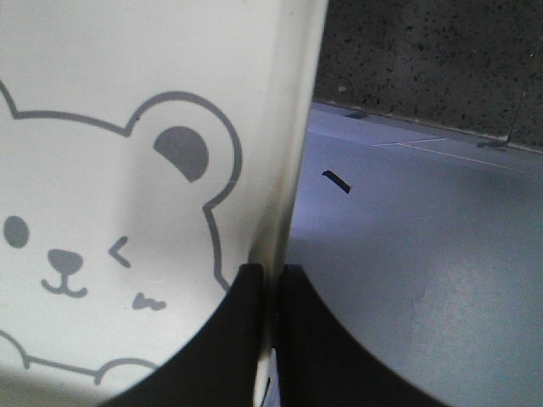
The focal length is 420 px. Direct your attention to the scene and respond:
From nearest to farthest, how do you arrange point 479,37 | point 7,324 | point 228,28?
1. point 228,28
2. point 7,324
3. point 479,37

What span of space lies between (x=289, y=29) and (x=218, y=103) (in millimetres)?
30

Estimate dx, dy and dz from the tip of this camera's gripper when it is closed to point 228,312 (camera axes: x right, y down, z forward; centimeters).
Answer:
(-0.9, -0.4, -3.2)

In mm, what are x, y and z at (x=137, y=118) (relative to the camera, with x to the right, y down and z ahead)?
(-42, -22, 129)

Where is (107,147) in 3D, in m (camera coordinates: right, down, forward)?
(-0.052, -0.013, 0.132)

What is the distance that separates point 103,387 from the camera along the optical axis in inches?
5.71

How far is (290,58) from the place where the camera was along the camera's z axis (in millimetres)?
120

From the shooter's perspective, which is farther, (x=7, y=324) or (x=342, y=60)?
(x=342, y=60)

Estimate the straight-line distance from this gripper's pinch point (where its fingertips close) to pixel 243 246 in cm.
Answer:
1.8

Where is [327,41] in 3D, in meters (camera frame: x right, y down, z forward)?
(0.028, -0.075, 0.213)

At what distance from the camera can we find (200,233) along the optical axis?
0.131 metres

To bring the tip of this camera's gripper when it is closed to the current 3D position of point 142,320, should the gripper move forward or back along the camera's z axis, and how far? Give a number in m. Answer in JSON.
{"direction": "forward", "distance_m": 0.019}

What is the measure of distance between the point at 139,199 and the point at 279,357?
6.5cm

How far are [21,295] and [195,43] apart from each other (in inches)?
4.05

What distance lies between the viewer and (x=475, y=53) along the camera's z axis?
20.5 cm

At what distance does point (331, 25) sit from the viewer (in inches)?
8.35

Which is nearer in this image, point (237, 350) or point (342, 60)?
point (237, 350)

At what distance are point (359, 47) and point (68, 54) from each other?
138 millimetres

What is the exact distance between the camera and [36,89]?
13.1 cm

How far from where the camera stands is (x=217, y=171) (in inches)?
5.04

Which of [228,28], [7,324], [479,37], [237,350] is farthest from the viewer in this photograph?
[479,37]

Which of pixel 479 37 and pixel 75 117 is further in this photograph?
pixel 479 37

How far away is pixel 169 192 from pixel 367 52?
13.3 centimetres

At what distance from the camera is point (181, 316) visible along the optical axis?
5.41 inches

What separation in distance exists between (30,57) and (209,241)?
7.9cm

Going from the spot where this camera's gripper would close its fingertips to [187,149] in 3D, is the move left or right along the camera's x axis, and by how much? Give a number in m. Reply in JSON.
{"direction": "left", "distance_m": 0.026}

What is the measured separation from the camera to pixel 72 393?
146mm
